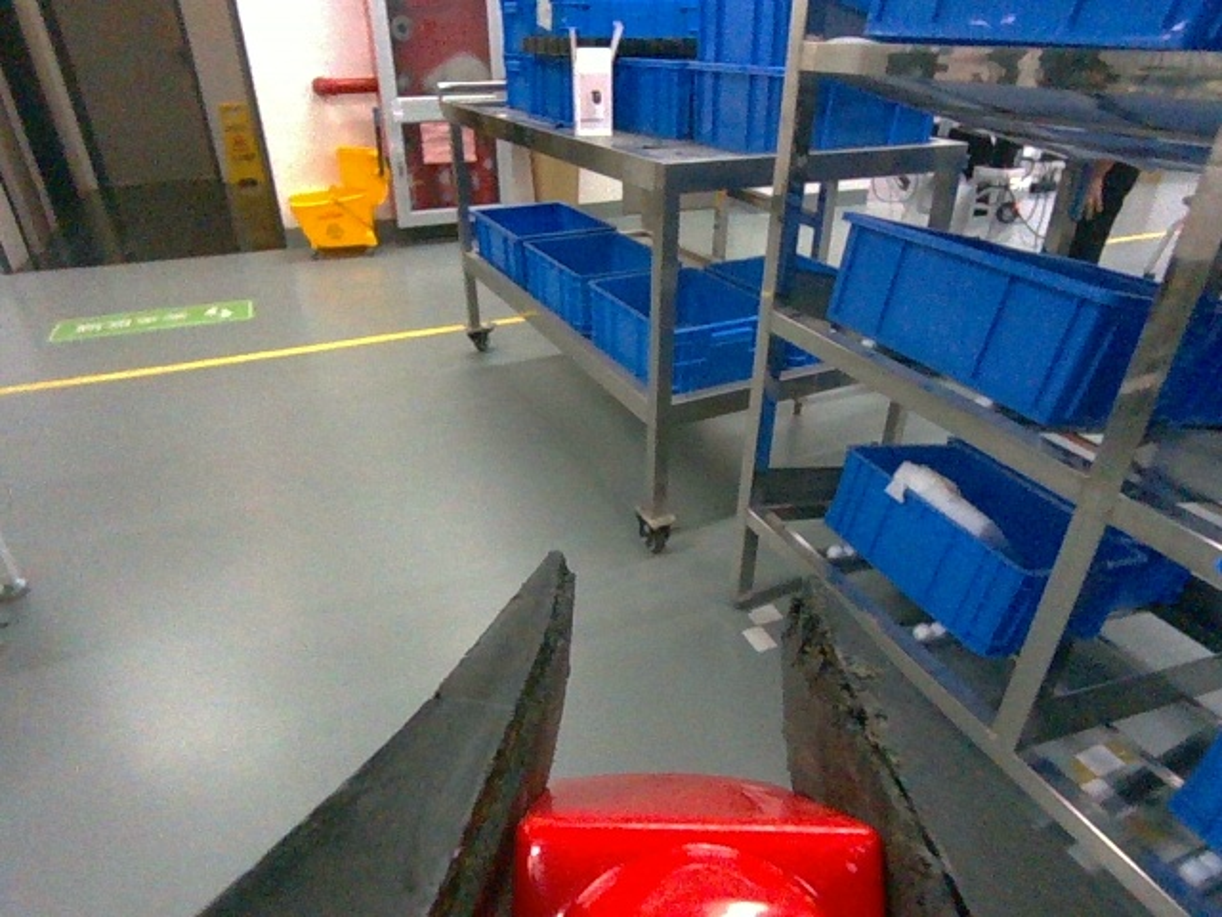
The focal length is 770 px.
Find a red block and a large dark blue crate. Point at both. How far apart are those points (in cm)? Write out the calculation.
Red block: pixel (642, 845), depth ≈ 6.6 cm
Large dark blue crate: pixel (978, 587), depth ≈ 117.1 cm
Gap across the image ≈ 56.0 cm
Depth gap = 117.1 − 6.6 = 110.5 cm
Total distance = √(gap across the image² + depth gap²) = √(56.0² + 110.5²) = 123.9 cm
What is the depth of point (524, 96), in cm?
233.0
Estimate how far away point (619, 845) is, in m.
0.066
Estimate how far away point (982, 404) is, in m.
1.011
